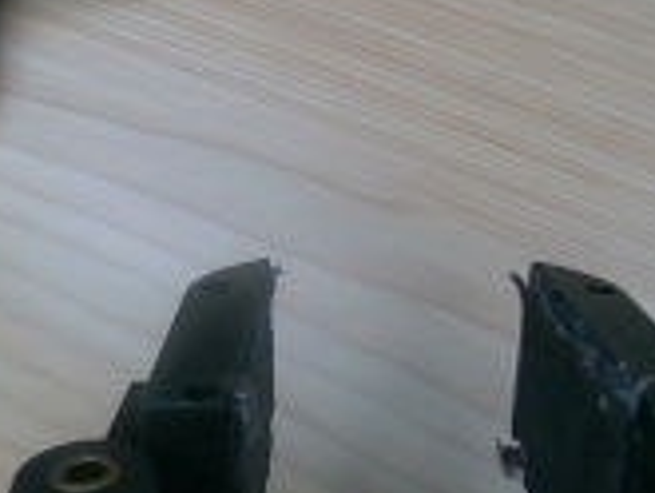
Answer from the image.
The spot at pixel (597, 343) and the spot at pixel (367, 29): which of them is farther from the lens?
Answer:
The farther one is the spot at pixel (367, 29).
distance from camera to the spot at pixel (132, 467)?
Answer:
Its depth is about 0.070m.
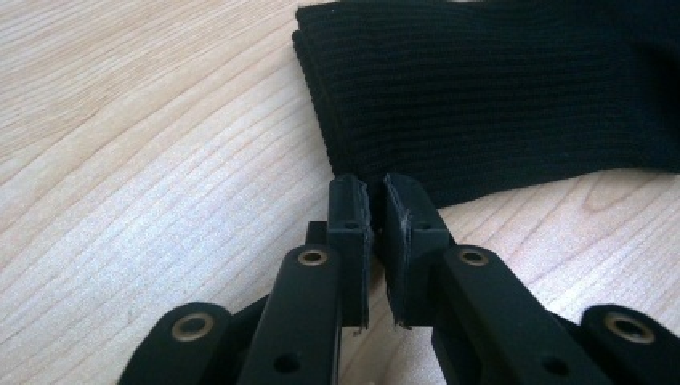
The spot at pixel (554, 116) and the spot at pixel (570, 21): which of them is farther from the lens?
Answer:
The farther one is the spot at pixel (570, 21).
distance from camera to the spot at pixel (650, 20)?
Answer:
Its depth is about 0.130m.
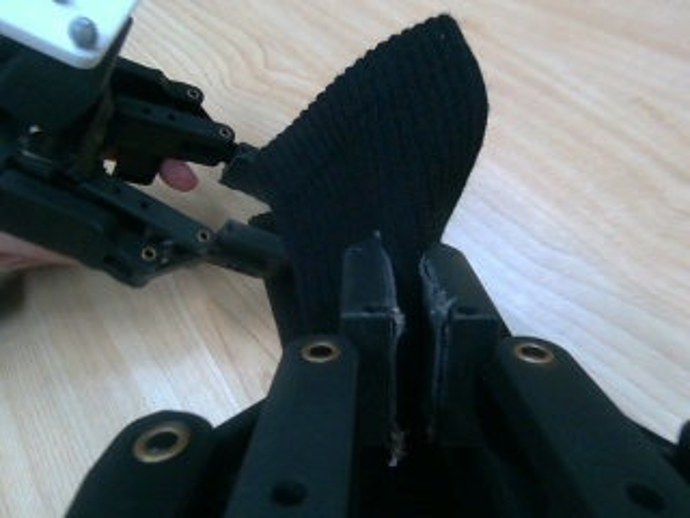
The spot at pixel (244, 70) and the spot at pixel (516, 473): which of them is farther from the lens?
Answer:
The farther one is the spot at pixel (244, 70).
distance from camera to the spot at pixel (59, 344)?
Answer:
Its depth is about 0.228m.
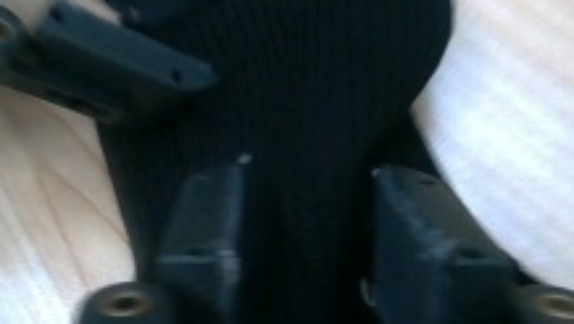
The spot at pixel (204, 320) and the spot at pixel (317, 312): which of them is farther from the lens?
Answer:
The farther one is the spot at pixel (317, 312).
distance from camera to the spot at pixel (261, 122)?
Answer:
Its depth is about 0.123m.
